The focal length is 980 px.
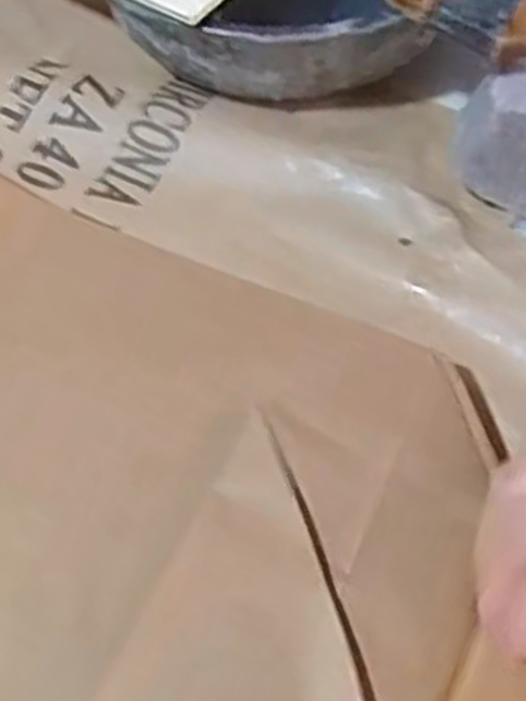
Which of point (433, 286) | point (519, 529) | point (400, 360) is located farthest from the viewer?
point (433, 286)

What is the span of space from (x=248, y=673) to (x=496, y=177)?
241 mm

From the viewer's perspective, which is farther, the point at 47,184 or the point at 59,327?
the point at 47,184

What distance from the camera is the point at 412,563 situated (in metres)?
0.33

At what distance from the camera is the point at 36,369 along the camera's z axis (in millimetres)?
372

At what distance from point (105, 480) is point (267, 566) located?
0.07 m

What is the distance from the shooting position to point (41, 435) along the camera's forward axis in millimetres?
358

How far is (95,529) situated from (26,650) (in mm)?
44

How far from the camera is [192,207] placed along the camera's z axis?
0.46m

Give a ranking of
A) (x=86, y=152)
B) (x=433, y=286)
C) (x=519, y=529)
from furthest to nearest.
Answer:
(x=86, y=152) > (x=433, y=286) > (x=519, y=529)

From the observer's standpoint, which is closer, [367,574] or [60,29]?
[367,574]

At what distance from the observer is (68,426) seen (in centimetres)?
36.0

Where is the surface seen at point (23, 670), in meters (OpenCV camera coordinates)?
(-0.075, 0.100, 0.316)

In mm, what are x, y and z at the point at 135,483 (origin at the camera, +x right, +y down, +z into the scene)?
(-44, 46, 345)

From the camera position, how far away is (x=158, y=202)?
0.47m

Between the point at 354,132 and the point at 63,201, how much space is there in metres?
0.14

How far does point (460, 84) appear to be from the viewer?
492mm

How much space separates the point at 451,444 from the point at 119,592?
0.13 m

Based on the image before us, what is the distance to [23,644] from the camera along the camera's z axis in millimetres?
321

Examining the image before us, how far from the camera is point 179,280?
396mm

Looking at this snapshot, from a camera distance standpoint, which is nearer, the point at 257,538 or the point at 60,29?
the point at 257,538

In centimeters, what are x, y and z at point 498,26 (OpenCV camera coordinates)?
(9.9, -13.6, 40.3)

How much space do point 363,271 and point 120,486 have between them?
159 millimetres
